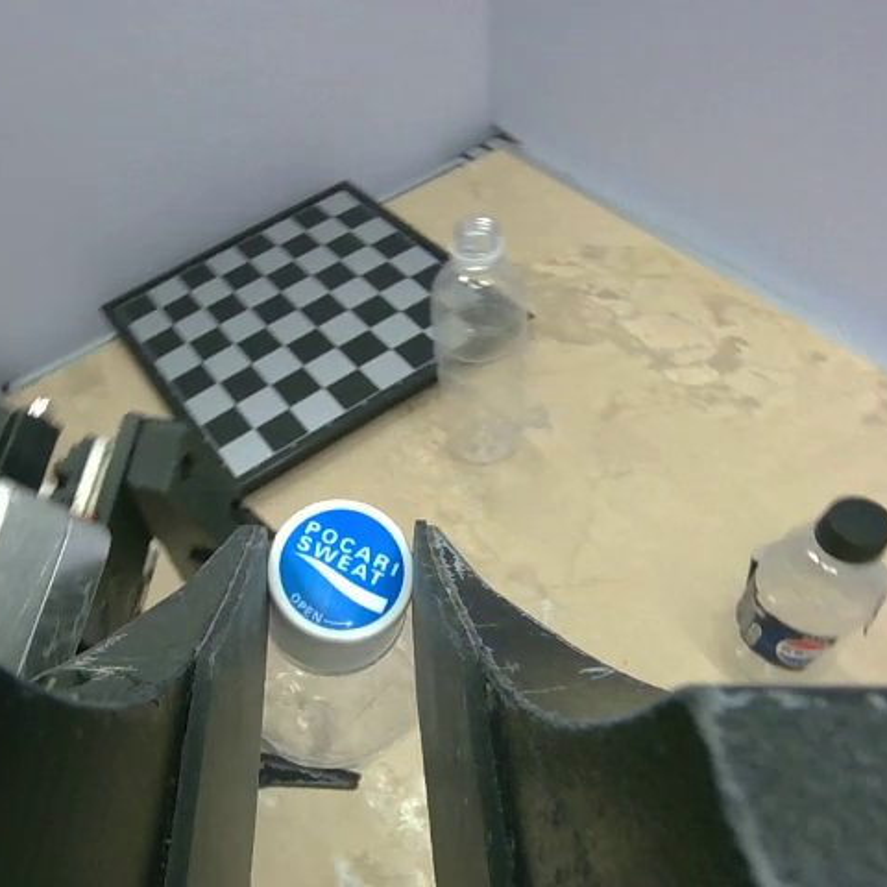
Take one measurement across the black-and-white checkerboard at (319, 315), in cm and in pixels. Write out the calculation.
Real size ≈ 30.7 cm
Edges: (168, 403), (437, 248)
Size in the image = sqrt((437 - 168)^2 + (403 - 248)^2) = 310 px
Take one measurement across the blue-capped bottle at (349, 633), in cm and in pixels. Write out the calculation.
Real size ≈ 1.7 cm
Edges: (270, 633), (409, 633)
Size in the image = 409 - 270 = 139 px
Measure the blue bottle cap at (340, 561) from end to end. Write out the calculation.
Real size ≈ 3.2 cm
Edges: (340, 499), (340, 671)
Size in the image = 671 - 499 = 172 px
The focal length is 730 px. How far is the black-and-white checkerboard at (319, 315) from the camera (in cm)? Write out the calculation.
Distance from the camera = focal length * real size / size in the image = 730 * 30.7 / 310 = 72.3 cm
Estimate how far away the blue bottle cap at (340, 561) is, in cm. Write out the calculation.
Distance from the camera = focal length * real size / size in the image = 730 * 3.2 / 172 = 13.6 cm
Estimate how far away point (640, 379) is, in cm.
61.6
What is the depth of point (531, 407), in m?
0.614
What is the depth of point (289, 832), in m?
0.065
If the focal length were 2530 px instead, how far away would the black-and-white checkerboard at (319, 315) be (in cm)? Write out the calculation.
Distance from the camera = focal length * real size / size in the image = 2530 * 30.7 / 310 = 250.6 cm
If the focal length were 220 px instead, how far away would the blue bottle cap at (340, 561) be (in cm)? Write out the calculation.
Distance from the camera = focal length * real size / size in the image = 220 * 3.2 / 172 = 4.1 cm
